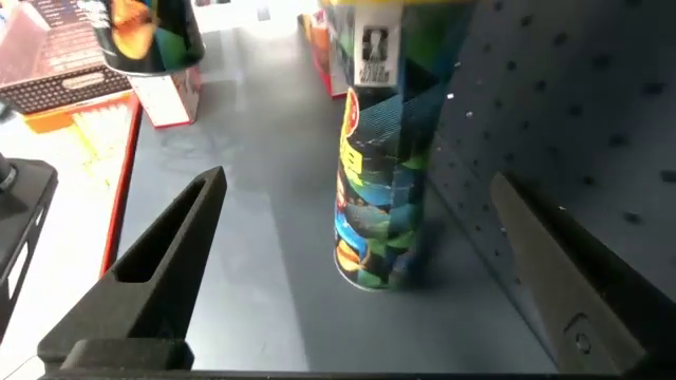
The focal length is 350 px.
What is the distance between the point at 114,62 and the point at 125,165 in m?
0.174

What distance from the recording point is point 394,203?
0.184 meters

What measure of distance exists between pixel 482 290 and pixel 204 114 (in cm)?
35.6

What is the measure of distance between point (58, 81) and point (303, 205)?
25.74 inches

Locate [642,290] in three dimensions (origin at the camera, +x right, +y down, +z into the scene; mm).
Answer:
(65, 21, 73)

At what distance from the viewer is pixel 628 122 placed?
138mm

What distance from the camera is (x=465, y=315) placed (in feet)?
0.808

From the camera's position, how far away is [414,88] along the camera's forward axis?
13.0 centimetres

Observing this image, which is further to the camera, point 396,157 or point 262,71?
point 262,71

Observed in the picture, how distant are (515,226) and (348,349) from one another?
6.50 inches

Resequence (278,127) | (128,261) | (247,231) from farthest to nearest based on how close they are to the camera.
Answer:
(278,127)
(247,231)
(128,261)

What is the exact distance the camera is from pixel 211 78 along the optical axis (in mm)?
477

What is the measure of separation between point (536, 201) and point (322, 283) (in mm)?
190

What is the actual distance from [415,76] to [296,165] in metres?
0.236

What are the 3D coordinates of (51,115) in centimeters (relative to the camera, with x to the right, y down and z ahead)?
(-57.9, -15.3, 69.6)

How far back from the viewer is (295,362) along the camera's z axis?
0.229 m

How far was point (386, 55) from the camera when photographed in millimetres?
118

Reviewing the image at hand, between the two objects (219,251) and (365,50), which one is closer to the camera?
(365,50)

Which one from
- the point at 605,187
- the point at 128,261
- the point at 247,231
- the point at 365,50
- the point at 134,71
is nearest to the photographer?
the point at 128,261

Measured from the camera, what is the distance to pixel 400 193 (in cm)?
17.9

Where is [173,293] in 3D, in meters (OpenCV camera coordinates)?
(-0.038, 0.024, 0.081)

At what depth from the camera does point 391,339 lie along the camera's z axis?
0.779 feet
